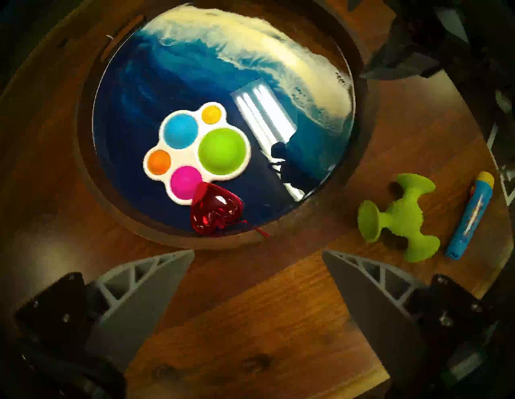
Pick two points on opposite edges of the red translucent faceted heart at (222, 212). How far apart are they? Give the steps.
True span ≈ 6.0 cm
Edge pixels: (191, 205), (240, 217)
Apparent span = √((240 - 191)² + (217 - 205)²) = 50 px
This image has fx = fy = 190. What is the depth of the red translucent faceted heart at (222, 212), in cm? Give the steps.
Distance from the camera = focal length × true span / apparent span = 190 × 6.0 / 50 = 22.8 cm
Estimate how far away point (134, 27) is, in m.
0.26
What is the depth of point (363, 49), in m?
0.22
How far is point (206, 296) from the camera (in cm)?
25.6
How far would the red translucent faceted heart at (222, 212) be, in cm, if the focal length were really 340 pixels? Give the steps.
Distance from the camera = focal length × true span / apparent span = 340 × 6.0 / 50 = 40.8 cm
